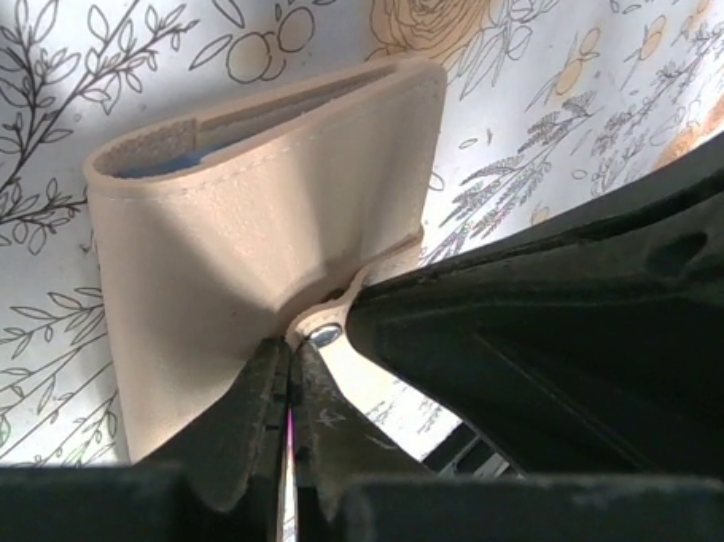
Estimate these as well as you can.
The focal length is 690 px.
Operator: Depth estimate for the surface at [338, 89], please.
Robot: It's 13.1 cm away.
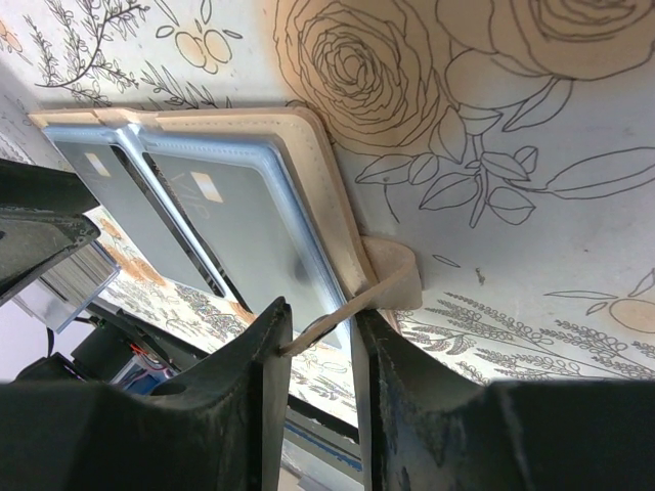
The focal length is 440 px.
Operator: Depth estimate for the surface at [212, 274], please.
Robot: It's 19.2 cm away.
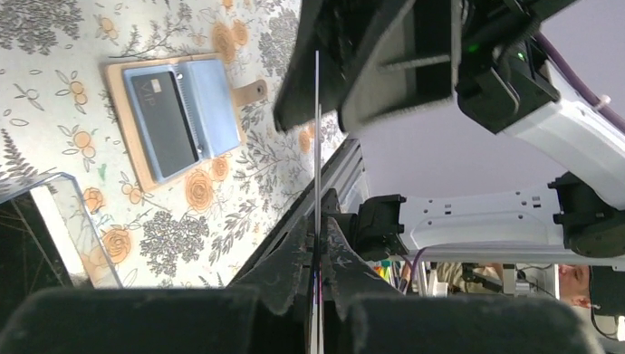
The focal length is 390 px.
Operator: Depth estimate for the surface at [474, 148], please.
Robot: It's 80.8 cm away.
